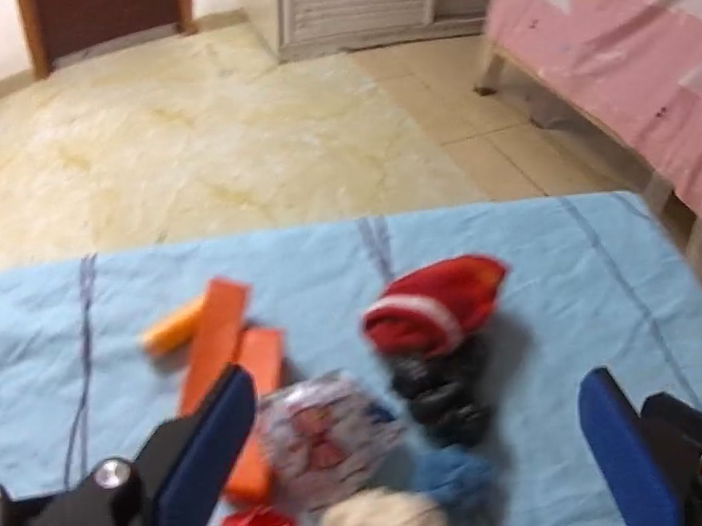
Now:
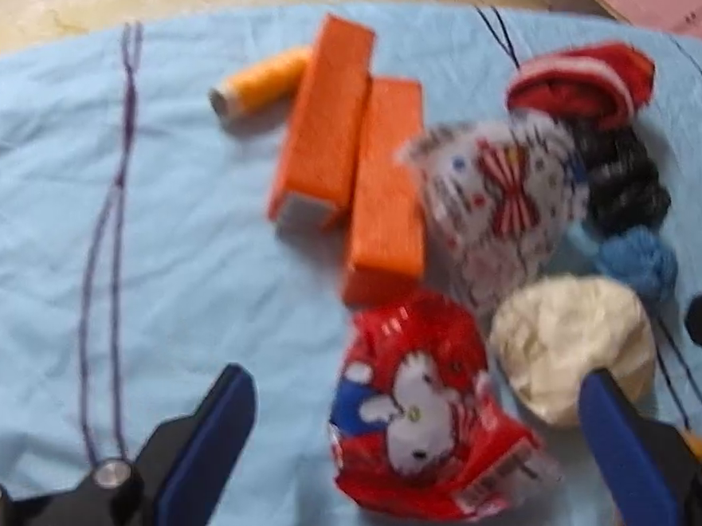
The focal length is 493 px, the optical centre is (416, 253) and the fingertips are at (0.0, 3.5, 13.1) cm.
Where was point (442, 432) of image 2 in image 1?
out of view
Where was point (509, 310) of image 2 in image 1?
[326, 517]
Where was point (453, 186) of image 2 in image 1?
[273, 439]
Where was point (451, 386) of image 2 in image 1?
out of view
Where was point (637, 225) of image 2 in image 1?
[452, 443]
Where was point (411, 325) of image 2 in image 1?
out of view
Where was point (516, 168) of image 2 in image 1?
[320, 424]
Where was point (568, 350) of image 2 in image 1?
out of view
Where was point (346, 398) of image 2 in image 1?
out of view
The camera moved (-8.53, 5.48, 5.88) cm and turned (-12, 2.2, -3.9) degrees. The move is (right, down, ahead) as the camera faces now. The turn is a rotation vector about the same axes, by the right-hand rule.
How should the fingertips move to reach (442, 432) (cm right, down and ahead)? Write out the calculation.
Same point in image 1: out of view, so can't triangulate
Depth: about 12.2 cm
Right of the camera: about 0.7 cm
Down from the camera: about 4.6 cm
Offset = (right, down, depth) - fingertips = (0.7, 4.6, 12.2) - (0.0, 3.5, 13.1) = (0.7, 1.1, -0.9) cm
Between the fingers? yes
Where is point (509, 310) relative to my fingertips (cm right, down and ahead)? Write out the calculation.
Same point in image 1: (326, 517)
Lens distortion: too large to triangulate
Depth: about 15.2 cm
Right of the camera = (x - centre x) * depth / focal length = (509 - 416) * 15.2 / 493 = 2.9 cm
Down from the camera = (y - centre y) * depth / focal length = (310 - 253) * 15.2 / 493 = 1.8 cm
Offset = (right, down, depth) - fingertips = (2.9, 1.8, 15.2) - (0.0, 3.5, 13.1) = (2.9, -1.7, 2.1) cm
Between the fingers? no
